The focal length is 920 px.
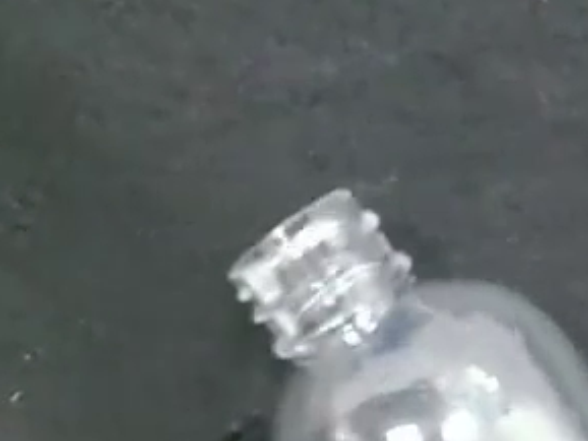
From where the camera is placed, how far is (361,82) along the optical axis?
125 mm

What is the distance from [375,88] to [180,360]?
5.2 cm

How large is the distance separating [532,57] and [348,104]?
0.082ft

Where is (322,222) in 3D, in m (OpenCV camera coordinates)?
(0.004, 0.000, 0.127)

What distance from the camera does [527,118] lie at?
124mm

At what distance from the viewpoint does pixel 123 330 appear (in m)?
0.143

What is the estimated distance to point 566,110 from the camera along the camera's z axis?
123 mm

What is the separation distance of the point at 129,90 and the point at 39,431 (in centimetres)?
5.9

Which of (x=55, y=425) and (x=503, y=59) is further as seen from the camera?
(x=55, y=425)

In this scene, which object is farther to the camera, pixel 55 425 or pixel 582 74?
pixel 55 425

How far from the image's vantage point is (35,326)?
0.144 metres

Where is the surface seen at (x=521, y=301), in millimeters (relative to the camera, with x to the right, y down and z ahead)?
(33, 12, 132)

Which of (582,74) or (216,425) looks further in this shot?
(216,425)

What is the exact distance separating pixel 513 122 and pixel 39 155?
0.216 ft

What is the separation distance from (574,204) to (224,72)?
51 millimetres

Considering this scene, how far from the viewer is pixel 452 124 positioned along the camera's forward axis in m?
0.126

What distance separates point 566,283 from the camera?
0.132 meters

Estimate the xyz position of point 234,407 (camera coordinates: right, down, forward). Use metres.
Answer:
(-0.009, 0.030, 0.145)

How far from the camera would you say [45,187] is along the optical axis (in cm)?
13.6

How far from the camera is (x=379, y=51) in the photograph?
123 mm

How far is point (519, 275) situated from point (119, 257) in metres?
0.059
